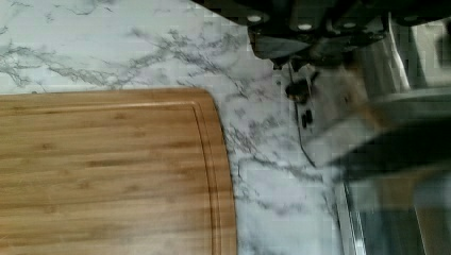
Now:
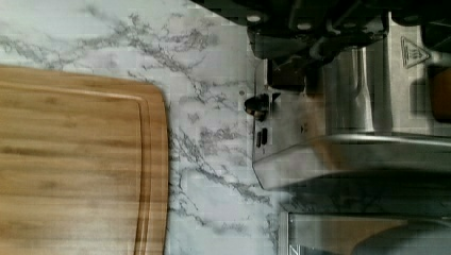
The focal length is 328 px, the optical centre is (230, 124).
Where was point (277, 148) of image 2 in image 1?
[323, 124]
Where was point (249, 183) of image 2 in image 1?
[300, 164]
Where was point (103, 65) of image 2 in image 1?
[156, 79]
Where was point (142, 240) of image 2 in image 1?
[216, 227]
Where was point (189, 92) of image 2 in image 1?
[232, 91]
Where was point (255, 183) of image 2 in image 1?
[306, 163]
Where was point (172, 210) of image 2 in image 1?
[237, 198]
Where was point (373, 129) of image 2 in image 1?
[410, 86]
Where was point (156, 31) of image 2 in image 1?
[194, 41]
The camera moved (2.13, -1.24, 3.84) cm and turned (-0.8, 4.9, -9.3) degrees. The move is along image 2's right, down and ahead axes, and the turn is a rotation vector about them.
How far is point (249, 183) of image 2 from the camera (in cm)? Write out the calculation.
Match in image 1: (300, 164)
Lens distortion: small
With the camera's turn undone = (300, 164) rotated by (0.8, -4.9, 9.3) degrees = (264, 167)
Disparity in y = 167 - 183 = -16 px
Pixels from centre = 167 - 124 = 43 px
Depth = (focal length * move down - pixels from centre * move ahead) / disparity = (328 * (-1.24) - 43 * 3.84) / (-16) = (-406.72 - 165.12) / (-16) = -571.84 / (-16) = 35.7 cm
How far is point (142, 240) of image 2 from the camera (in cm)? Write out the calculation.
Match in image 1: (216, 227)
Lens distortion: small
With the camera's turn undone = (216, 227) rotated by (0.8, -4.9, 9.3) degrees = (172, 217)
Disparity in x = 172 - 142 = 30 px
Pixels from centre = 172 - 230 = -58 px
Depth = (focal length * move right - pixels from centre * move ahead) / disparity = (328 * 2.13 - (-58) * 3.84) / 30 = (698.64 - (-222.72)) / 30 = 921.36 / 30 = 30.7 cm
